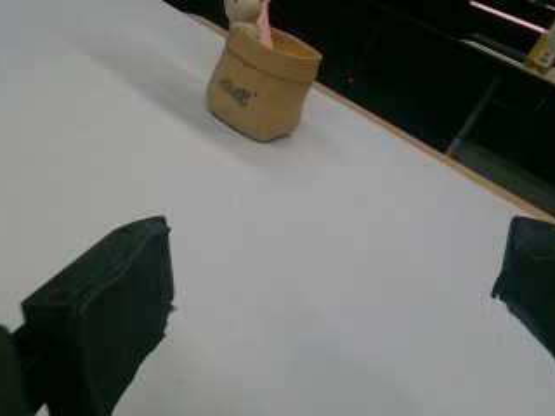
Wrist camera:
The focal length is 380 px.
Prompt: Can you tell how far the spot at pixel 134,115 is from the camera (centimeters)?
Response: 29.7 cm

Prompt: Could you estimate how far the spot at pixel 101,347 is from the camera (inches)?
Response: 2.5 in

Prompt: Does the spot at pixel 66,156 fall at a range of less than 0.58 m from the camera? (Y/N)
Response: Y

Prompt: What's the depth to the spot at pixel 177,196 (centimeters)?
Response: 23.3 cm

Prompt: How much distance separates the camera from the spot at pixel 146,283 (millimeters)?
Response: 79 mm

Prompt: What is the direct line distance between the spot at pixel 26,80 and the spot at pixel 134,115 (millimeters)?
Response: 78 mm

